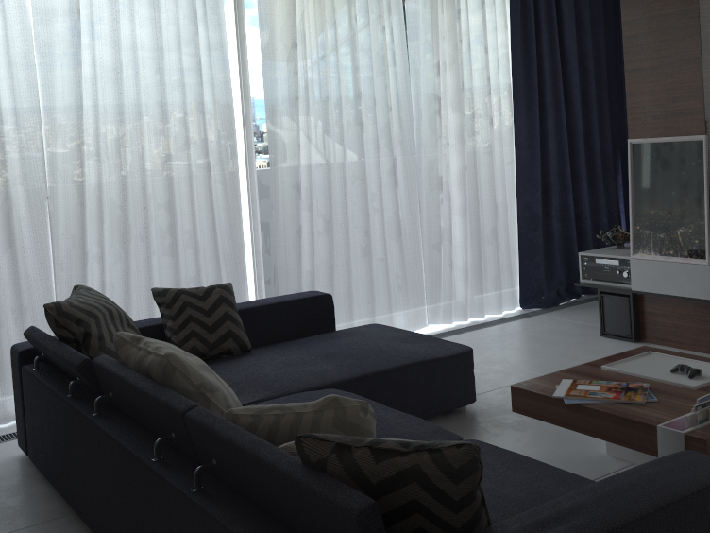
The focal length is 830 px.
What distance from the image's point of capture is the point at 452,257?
577 cm

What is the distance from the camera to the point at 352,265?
5.34m

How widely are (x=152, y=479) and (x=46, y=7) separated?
2.83 metres

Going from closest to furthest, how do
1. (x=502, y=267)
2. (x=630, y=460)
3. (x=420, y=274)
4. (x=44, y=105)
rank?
(x=630, y=460) → (x=44, y=105) → (x=420, y=274) → (x=502, y=267)

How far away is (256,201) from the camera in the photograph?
5.03 m

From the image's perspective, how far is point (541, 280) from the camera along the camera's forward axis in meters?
6.24

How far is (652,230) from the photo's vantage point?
485 centimetres

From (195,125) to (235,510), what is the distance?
3.06m

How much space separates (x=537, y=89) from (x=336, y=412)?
4472mm

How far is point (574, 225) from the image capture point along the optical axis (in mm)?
6358

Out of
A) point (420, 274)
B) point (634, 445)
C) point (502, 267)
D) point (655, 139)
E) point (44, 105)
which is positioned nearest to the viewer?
point (634, 445)

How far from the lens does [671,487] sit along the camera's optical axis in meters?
1.86

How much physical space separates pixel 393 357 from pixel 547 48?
3.32 metres

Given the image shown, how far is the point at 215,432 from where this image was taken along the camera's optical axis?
212 cm

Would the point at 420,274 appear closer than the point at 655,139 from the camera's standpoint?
No

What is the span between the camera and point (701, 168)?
180 inches

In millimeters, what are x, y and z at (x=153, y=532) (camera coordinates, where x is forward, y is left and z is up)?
(2382, 558, -729)

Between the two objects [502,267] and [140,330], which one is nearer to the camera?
[140,330]

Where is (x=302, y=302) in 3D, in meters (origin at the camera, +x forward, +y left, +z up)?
(4.43, 0.28, -0.19)

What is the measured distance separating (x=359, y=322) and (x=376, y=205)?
759mm

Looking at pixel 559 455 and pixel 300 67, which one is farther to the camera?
pixel 300 67

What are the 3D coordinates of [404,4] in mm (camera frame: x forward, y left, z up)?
(5658, -347, 1818)

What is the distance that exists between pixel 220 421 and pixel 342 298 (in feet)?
10.4
